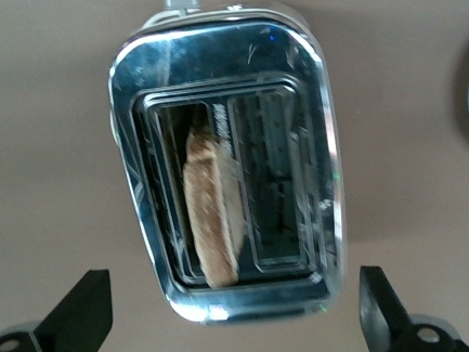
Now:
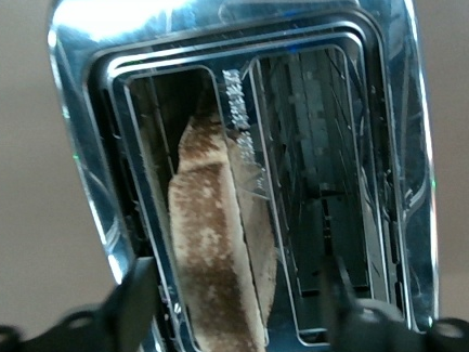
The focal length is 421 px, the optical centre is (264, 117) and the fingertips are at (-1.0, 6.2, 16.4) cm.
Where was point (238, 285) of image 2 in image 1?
[222, 225]
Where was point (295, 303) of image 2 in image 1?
[256, 245]
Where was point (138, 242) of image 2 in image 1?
[157, 205]
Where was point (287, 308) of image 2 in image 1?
[250, 249]
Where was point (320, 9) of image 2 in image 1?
[269, 72]
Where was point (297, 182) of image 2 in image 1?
[261, 169]
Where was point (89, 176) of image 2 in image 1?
[128, 164]
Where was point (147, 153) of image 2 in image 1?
[166, 150]
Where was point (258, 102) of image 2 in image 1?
[234, 122]
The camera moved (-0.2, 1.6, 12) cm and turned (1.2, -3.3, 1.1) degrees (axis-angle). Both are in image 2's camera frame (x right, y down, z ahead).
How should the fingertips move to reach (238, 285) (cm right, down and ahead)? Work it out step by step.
Match in image 1: (222, 225)
Lens distortion: small
Without the rotation = (222, 225) rotated by (-1.2, 3.3, -1.1) degrees = (248, 235)
Disparity in y = 235 - 285 = -50 px
Pixels from centre = 235 - 117 = 118 px
Depth = (focal length * move down - pixels from centre * move ahead) / disparity = (421 * 1.6 - 118 * 12) / (-50) = (673.6 - 1416) / (-50) = -742.4 / (-50) = 14.8 cm
Right of the camera = (x - centre x) * depth / focal length = (238 - 264) * 14.8 / 421 = -0.9 cm
Down from the camera = (y - centre y) * depth / focal length = (285 - 117) * 14.8 / 421 = 5.9 cm
From the fingertips = (right, down, depth) - fingertips = (-0.9, 5.9, 14.8) - (-1.0, 6.2, 16.4) = (0.1, -0.3, -1.6) cm
Between the fingers? yes
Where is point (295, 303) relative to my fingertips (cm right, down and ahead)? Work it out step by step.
Match in image 1: (256, 245)
Lens distortion: small
Without the rotation = (256, 245) rotated by (-1.2, 3.3, -1.1) degrees = (283, 255)
Disparity in y = 255 - 303 = -48 px
Pixels from centre = 255 - 117 = 138 px
Depth = (focal length * move down - pixels from centre * move ahead) / disparity = (421 * 1.6 - 138 * 12) / (-48) = (673.6 - 1656) / (-48) = -982.4 / (-48) = 20.5 cm
Right of the camera = (x - centre x) * depth / focal length = (295 - 264) * 20.5 / 421 = 1.5 cm
Down from the camera = (y - centre y) * depth / focal length = (303 - 117) * 20.5 / 421 = 9.1 cm
From the fingertips = (right, down, depth) - fingertips = (1.5, 9.1, 20.5) - (-1.0, 6.2, 16.4) = (2.5, 2.9, 4.1) cm
Between the fingers? no
